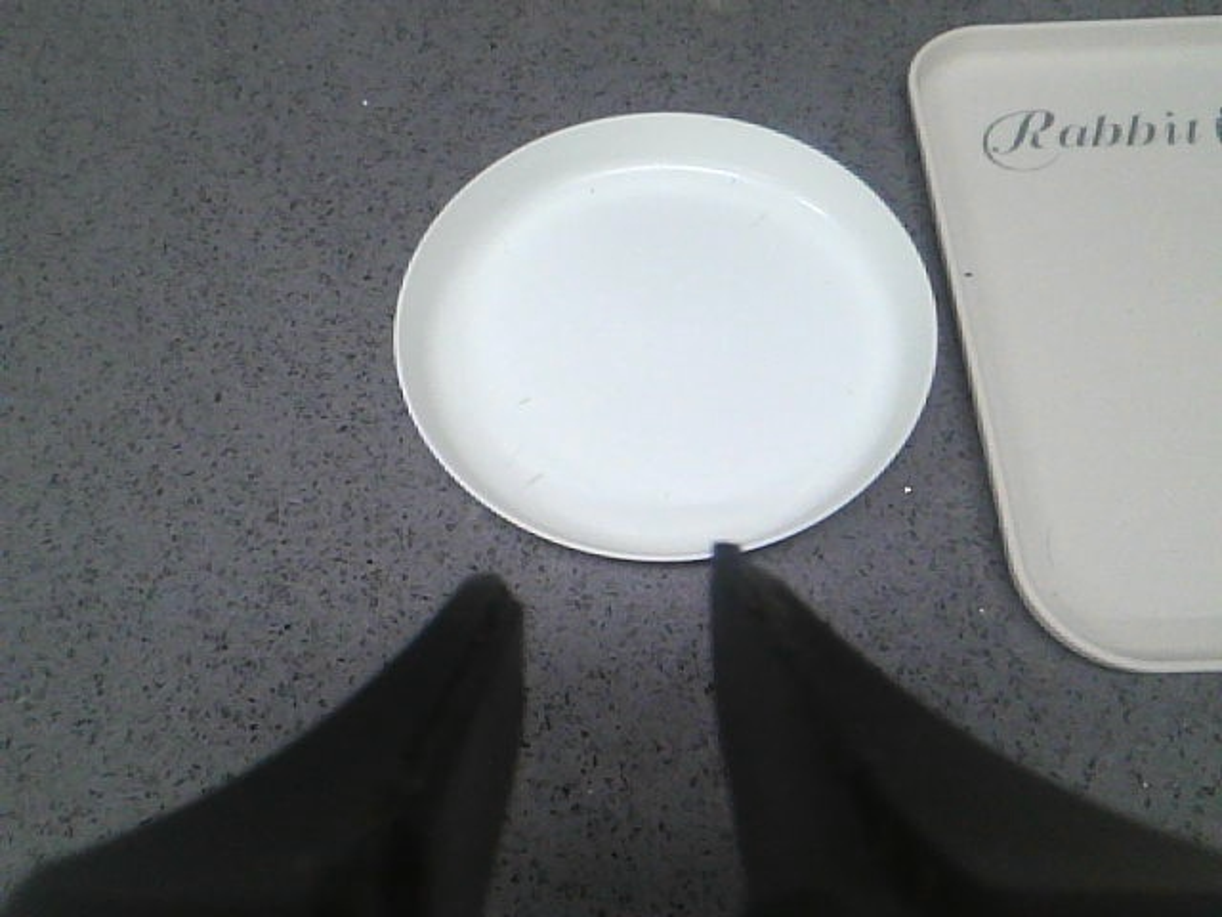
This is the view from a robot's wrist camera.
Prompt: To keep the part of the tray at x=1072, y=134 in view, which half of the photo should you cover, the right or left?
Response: left

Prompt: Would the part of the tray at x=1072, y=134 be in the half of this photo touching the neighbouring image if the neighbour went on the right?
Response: yes

